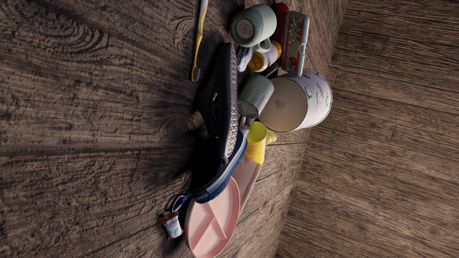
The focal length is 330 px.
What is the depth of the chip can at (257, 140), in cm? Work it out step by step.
Edge pixels: (259, 121), (254, 160)
Physical size across the line of sight ≈ 12.8 cm
Apparent size = √((259 - 254)² + (160 - 121)²) = 39 px
Depth = focal length · physical size / apparent size = 330 · 12.8 / 39 = 108.3 cm
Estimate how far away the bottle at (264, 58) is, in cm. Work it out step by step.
Edge pixels: (249, 68), (280, 44)
Physical size across the line of sight ≈ 11.4 cm
Apparent size = √((280 - 249)² + (68 - 44)²) = 39 px
Depth = focal length · physical size / apparent size = 330 · 11.4 / 39 = 96.5 cm
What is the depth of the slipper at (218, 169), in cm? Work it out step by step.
Edge pixels: (238, 130), (196, 202)
Physical size across the line of sight ≈ 19.7 cm
Apparent size = √((238 - 196)² + (202 - 130)²) = 83 px
Depth = focal length · physical size / apparent size = 330 · 19.7 / 83 = 78.3 cm
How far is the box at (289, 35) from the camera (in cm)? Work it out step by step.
Edge pixels: (286, 4), (292, 74)
Physical size across the line of sight ≈ 22.0 cm
Apparent size = √((292 - 286)² + (74 - 4)²) = 70 px
Depth = focal length · physical size / apparent size = 330 · 22.0 / 70 = 103.7 cm
